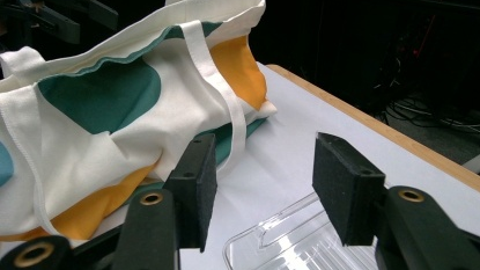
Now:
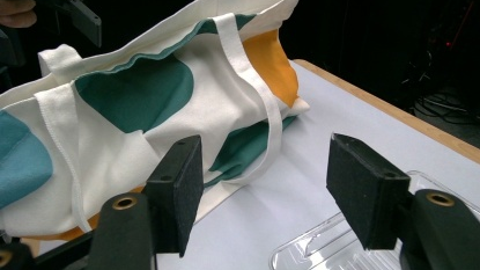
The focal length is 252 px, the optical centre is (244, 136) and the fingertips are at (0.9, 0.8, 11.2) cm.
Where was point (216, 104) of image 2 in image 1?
[183, 107]
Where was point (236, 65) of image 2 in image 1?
[202, 70]
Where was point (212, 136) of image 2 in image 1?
[178, 137]
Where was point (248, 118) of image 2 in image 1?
[214, 121]
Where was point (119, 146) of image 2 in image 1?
[86, 147]
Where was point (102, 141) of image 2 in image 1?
[68, 142]
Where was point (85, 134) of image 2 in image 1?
[49, 135]
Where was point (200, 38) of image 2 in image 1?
[169, 43]
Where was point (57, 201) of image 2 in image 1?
[18, 201]
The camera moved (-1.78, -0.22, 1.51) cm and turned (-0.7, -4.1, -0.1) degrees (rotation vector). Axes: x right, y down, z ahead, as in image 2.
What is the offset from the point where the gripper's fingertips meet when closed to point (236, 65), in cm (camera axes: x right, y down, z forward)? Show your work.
Match in image 1: (202, 70)
Lens distortion: small
Corrected for the turn = (202, 70) rotated by (0.7, 4.1, 0.1) degrees = (220, 67)
Disparity in x = 220 - 236 = -16 px
Pixels from centre = 220 - 244 = -24 px
Depth = (focal length * move right - pixels from centre * move ahead) / disparity = (252 * (-1.78) - (-24) * 1.51) / (-16) = (-448.56 - (-36.24)) / (-16) = -412.32 / (-16) = 25.8 cm
Right of the camera = (x - centre x) * depth / focal length = (236 - 244) * 25.8 / 252 = -0.8 cm
Down from the camera = (y - centre y) * depth / focal length = (65 - 136) * 25.8 / 252 = -7.3 cm
Offset = (right, down, depth) - fingertips = (-0.8, -7.3, 25.8) - (0.9, 0.8, 11.2) = (-1.7, -8.1, 14.6) cm
Between the fingers? no
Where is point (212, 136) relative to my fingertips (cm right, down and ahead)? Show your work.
Match in image 1: (178, 137)
Lens distortion: small
Corrected for the turn = (178, 137) rotated by (0.7, 4.1, 0.1) degrees = (197, 134)
Disparity in x = 197 - 212 = -15 px
Pixels from centre = 197 - 244 = -47 px
Depth = (focal length * move right - pixels from centre * move ahead) / disparity = (252 * (-1.78) - (-47) * 1.51) / (-15) = (-448.56 - (-70.97)) / (-15) = -377.59 / (-15) = 25.2 cm
Right of the camera = (x - centre x) * depth / focal length = (212 - 244) * 25.2 / 252 = -3.2 cm
Down from the camera = (y - centre y) * depth / focal length = (136 - 136) * 25.2 / 252 = 0.0 cm
Offset = (right, down, depth) - fingertips = (-3.2, 0.0, 25.2) - (0.9, 0.8, 11.2) = (-4.1, -0.8, 14.0) cm
Between the fingers? no
